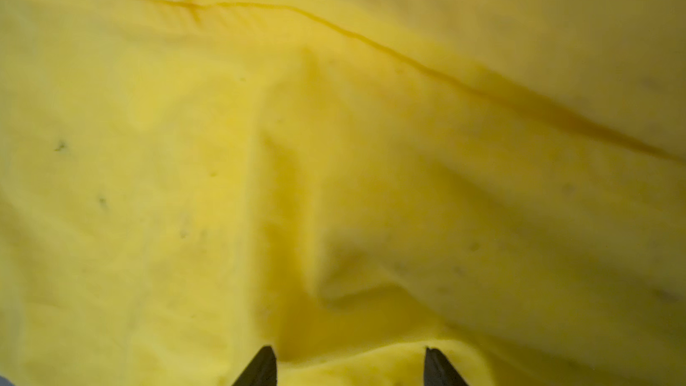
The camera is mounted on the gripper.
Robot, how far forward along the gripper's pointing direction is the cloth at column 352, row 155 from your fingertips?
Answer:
I'd say 3.4 cm.
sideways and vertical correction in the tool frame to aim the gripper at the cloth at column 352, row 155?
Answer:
It's 0.2 cm right and 5.6 cm up.
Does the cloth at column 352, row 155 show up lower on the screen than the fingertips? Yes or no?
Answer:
No.
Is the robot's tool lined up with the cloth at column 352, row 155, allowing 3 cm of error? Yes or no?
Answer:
no
